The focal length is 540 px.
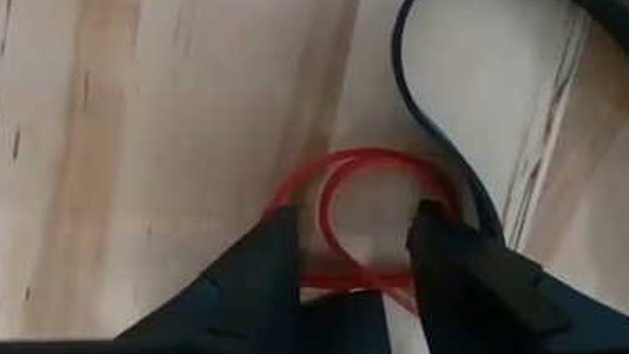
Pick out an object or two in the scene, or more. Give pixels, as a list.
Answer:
- small red rubber band (362, 172)

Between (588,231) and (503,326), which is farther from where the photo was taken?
(588,231)

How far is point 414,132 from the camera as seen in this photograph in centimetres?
11.0

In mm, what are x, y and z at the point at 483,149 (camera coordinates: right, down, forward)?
(34, -6, 110)

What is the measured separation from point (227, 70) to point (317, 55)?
0.062 ft

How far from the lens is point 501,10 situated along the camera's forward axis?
0.340 ft

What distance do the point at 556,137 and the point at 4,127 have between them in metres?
0.117

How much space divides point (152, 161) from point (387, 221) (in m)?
0.052

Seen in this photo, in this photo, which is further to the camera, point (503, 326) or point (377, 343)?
point (377, 343)

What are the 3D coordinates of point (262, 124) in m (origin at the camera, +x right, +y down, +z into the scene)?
(-0.011, -0.011, 0.112)

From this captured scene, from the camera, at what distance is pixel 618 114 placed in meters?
0.107

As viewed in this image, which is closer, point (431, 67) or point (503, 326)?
point (503, 326)

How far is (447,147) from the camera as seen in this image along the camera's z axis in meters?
0.108

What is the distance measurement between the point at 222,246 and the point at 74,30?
0.181 feet

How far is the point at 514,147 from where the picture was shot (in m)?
0.110

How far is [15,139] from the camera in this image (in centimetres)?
11.7

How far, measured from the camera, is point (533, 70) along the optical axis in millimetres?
106

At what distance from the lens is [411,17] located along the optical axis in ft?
0.345
